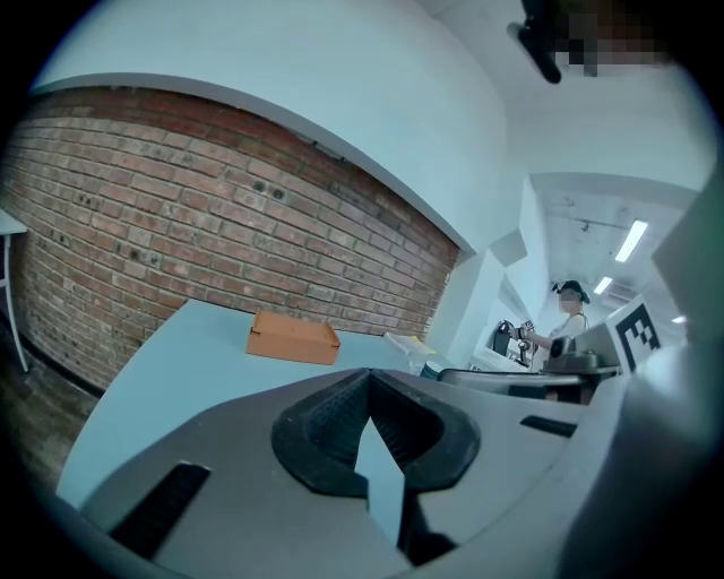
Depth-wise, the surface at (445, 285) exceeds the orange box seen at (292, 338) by 63.9 centimeters.
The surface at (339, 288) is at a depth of 70.2 centimeters.
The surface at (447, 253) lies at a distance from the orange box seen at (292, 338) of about 96.1 centimeters.
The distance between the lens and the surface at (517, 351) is 198.7 centimeters.
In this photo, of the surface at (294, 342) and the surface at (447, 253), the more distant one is the surface at (447, 253).
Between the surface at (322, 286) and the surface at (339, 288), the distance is 7.4 centimeters.
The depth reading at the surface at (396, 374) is 10.3 centimeters.
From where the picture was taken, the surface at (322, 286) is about 66.3 centimeters away.
